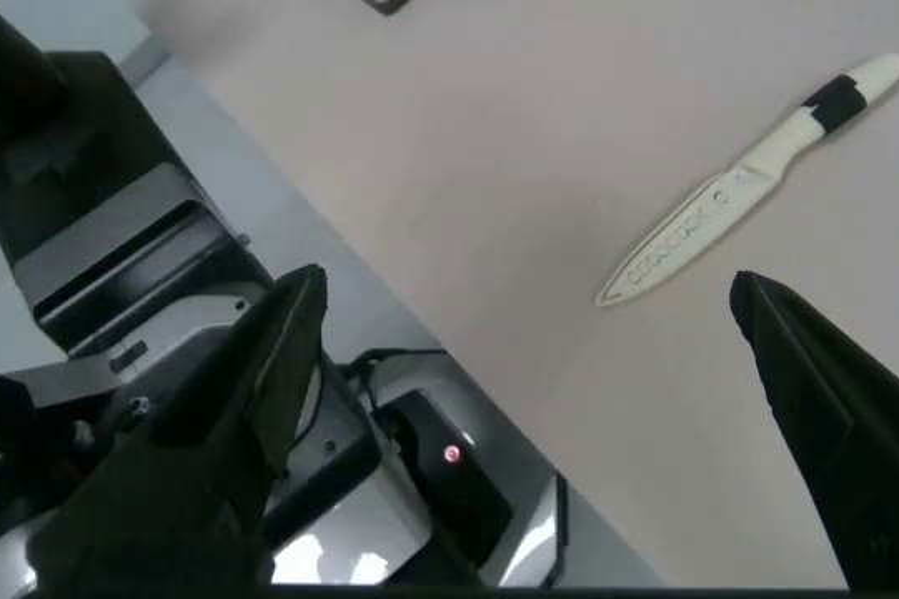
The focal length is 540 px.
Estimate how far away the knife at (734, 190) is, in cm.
30.3
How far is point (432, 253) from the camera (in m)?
0.348
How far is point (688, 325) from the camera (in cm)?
29.1
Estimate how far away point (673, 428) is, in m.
0.279
